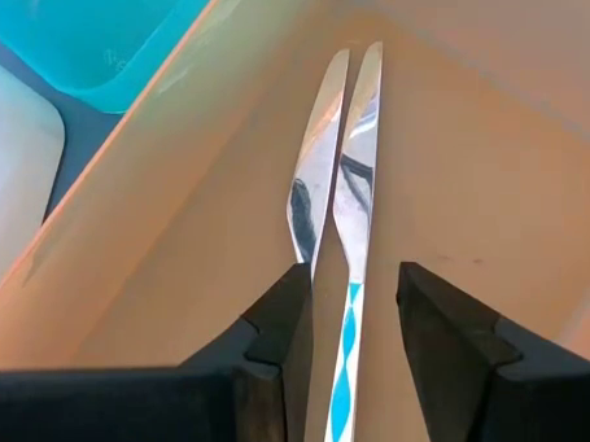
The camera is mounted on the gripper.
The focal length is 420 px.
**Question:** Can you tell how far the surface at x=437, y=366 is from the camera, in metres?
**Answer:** about 0.078 m

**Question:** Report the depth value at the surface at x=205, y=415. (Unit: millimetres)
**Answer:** about 35 mm

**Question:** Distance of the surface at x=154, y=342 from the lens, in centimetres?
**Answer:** about 19.1 cm

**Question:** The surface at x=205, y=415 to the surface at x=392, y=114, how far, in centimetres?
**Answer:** about 17.5 cm

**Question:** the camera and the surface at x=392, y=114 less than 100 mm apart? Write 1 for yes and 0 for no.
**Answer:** 0

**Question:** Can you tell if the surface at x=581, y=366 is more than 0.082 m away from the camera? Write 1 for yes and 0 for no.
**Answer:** 0

